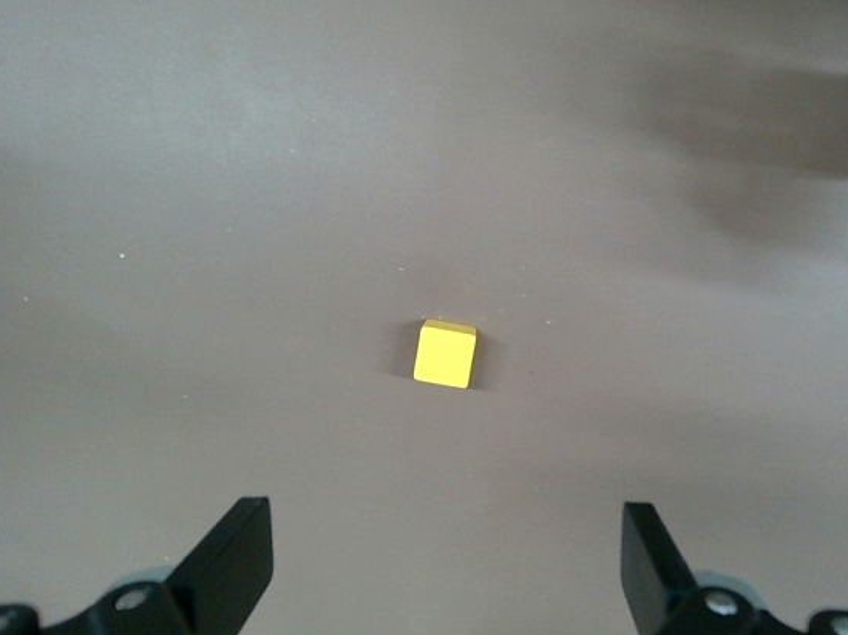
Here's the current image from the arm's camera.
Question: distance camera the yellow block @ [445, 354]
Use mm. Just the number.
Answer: 534

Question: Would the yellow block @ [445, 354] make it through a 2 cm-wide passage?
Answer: No.

